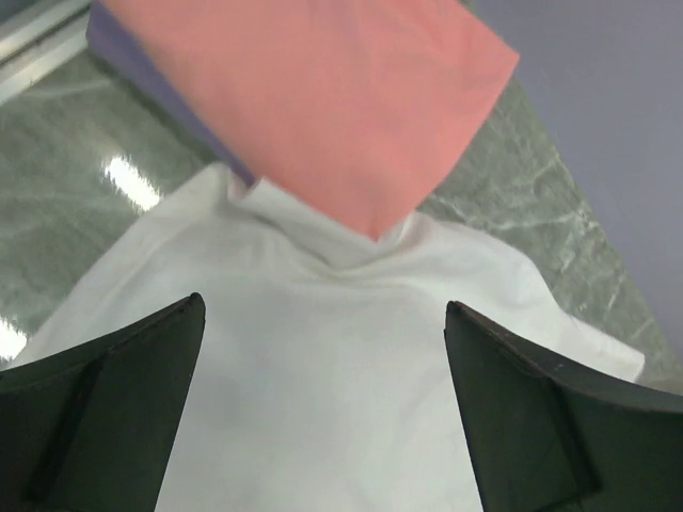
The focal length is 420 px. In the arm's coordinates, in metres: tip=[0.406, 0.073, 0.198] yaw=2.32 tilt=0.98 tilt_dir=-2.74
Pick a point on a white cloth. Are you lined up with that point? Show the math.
White cloth: at (321, 408)
Spot straight below the gripper: (222, 284)
Offset right in the image: about 0.085 m
Offset up in the image: about -0.105 m
Image right, in the arm's axes = (cos(yaw), sin(yaw)) = (cos(2.32), sin(2.32)) = (-0.681, 0.732)
Image up, in the arm's axes = (-sin(yaw), cos(yaw)) = (-0.732, -0.681)
Move = offset right * image right + offset up * image up = 0.085 * (-0.681, 0.732) + (-0.105) * (-0.732, -0.681) = (0.019, 0.134) m
New position = tip + move = (0.406, 0.073) + (0.019, 0.134) = (0.425, 0.207) m
Length of the move = sqrt(0.019^2 + 0.134^2) = 0.135 m
Lined up (within 0.02 m)? 0.135 >= 0.02, so no
